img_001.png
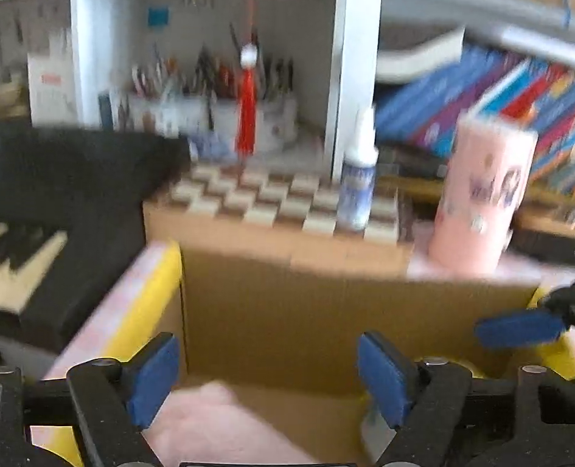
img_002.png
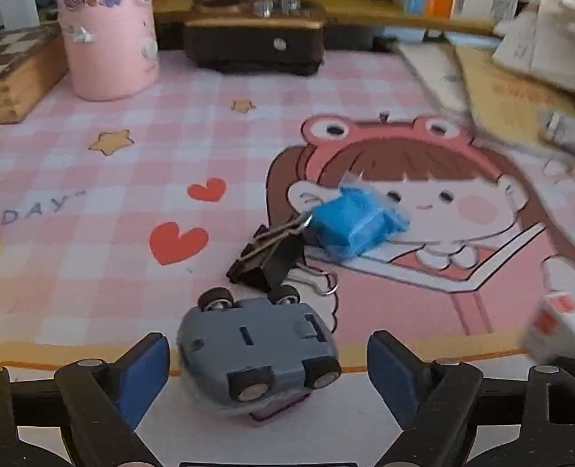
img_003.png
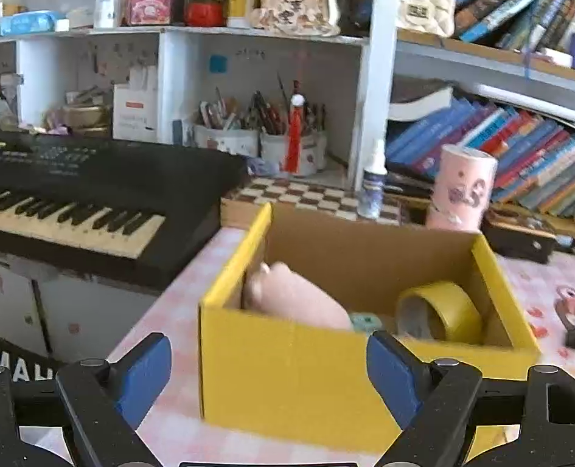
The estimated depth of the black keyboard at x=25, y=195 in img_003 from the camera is 69.7 cm.
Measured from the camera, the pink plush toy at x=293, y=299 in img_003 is 38.6 cm away.
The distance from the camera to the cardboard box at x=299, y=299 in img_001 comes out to 27.7 cm.
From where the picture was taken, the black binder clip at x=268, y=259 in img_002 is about 22.6 cm away.
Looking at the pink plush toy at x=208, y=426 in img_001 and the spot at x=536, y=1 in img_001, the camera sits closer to the pink plush toy at x=208, y=426 in img_001.
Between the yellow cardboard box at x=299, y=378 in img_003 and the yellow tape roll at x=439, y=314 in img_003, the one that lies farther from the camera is the yellow tape roll.
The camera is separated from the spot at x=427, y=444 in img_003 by 6.7 cm.
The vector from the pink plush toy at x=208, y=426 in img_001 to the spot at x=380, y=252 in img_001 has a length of 28.4 cm.
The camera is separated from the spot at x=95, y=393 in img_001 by 8.1 cm.
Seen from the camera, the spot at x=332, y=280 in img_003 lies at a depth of 50.4 cm.
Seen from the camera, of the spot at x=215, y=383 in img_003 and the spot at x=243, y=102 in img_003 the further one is the spot at x=243, y=102 in img_003.
